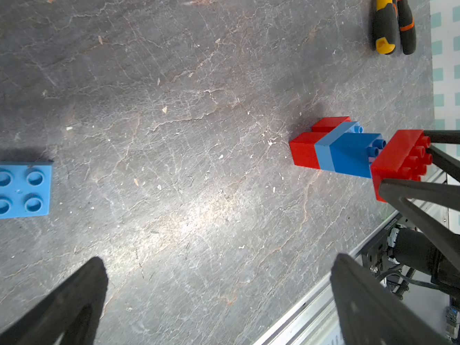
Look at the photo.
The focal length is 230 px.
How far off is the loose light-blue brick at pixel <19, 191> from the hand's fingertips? 0.140 m
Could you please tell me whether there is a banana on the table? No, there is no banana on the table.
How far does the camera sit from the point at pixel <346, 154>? 0.246 m
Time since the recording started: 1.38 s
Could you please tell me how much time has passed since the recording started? 1.38 s
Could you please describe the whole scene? A dark grey, scratched tabletop is seen from above, with a light-blue toy brick near the left edge and a group of red and blue bricks on the right. Dark gripper fingers reach in from the right around the bricks, and two dark-and-yellow handled tools lie near the top right. Two blurry dark fingers are also visible at the bottom of the view.
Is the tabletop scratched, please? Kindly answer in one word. Yes
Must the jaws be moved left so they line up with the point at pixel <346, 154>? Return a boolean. false
